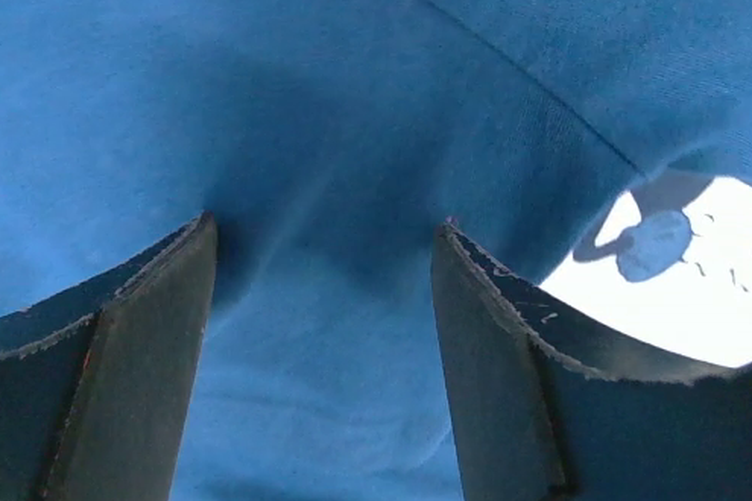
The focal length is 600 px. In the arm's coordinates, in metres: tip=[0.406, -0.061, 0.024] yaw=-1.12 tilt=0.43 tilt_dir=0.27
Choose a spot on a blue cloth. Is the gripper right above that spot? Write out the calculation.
Blue cloth: pixel (339, 25)
Spot straight below the gripper: (321, 227)
Gap right in the picture ≈ 0.005 m
Gap up in the picture ≈ 0.053 m
Picture right, in the arm's axes = (cos(yaw), sin(yaw)) = (cos(-1.12), sin(-1.12)) = (0.436, -0.900)
Picture up, in the arm's axes = (-sin(yaw), cos(yaw)) = (0.900, 0.436)
Move = gap right · picture right + gap up · picture up = 0.005 · (0.436, -0.900) + 0.053 · (0.900, 0.436) = (0.050, 0.019) m
New position = tip + move = (0.406, -0.061) + (0.050, 0.019) = (0.456, -0.042) m
Distance to move = √(0.050² + 0.019²) = 0.053 m
Lined up (within 0.02 m)? 0.053 ≥ 0.02, so no
